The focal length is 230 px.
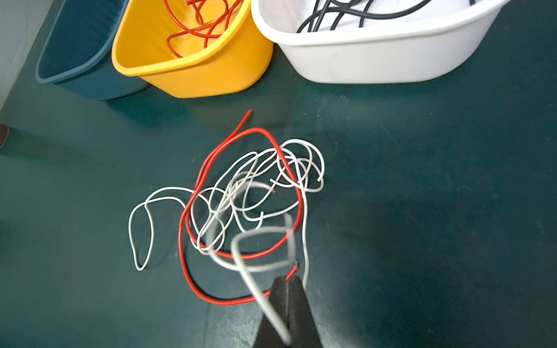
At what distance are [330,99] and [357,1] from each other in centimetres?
9.3

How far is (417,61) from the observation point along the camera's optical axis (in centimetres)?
14.7

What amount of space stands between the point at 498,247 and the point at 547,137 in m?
0.070

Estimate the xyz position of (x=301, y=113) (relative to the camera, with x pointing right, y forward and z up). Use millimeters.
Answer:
(21, 203, 52)

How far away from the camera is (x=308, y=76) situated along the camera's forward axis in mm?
192

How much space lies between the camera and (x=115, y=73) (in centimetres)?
26.9

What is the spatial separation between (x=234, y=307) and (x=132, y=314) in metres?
0.110

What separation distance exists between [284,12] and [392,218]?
182 mm

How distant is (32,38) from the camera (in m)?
0.546

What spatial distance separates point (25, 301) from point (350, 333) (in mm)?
379

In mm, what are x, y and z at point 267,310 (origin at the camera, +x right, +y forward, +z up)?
(-4, 77, -42)

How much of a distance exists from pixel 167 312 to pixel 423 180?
227 mm

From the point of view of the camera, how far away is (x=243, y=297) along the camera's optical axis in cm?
18.0

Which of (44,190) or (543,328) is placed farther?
(44,190)

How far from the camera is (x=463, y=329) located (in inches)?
4.98

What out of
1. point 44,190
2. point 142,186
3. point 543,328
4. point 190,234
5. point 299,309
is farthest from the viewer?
point 44,190

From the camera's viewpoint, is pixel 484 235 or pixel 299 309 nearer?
pixel 299 309

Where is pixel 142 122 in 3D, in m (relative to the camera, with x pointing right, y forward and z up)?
(-0.176, 0.292, 0.062)

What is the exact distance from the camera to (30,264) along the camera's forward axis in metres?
0.300

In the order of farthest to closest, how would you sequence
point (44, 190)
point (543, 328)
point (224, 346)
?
point (44, 190) → point (224, 346) → point (543, 328)

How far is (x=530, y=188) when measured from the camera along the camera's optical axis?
12.9 centimetres

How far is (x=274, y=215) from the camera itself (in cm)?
18.6

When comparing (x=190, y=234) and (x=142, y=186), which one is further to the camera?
(x=142, y=186)
